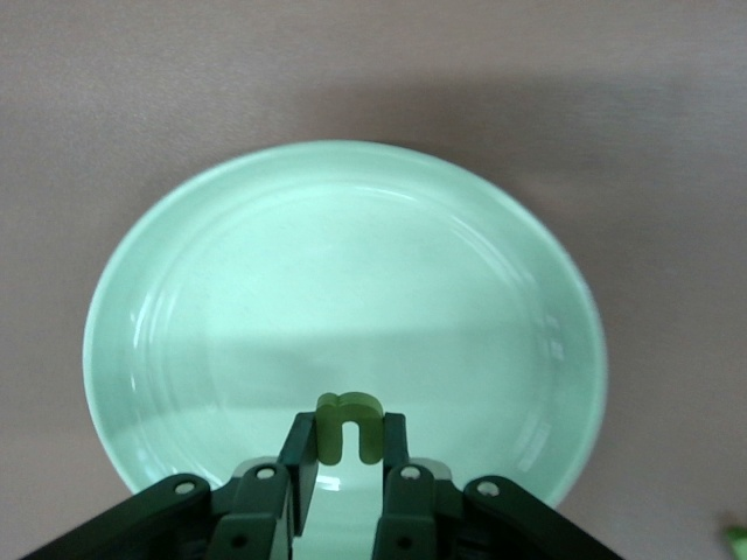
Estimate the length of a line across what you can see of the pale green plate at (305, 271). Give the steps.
True span ≈ 18.4 cm
Opposite edges: (90, 311), (599, 327)
Span in the image = √((599 − 90)² + (327 − 311)²) = 509 px
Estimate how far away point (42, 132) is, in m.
0.17
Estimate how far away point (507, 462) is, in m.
0.20
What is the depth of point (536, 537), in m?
0.09
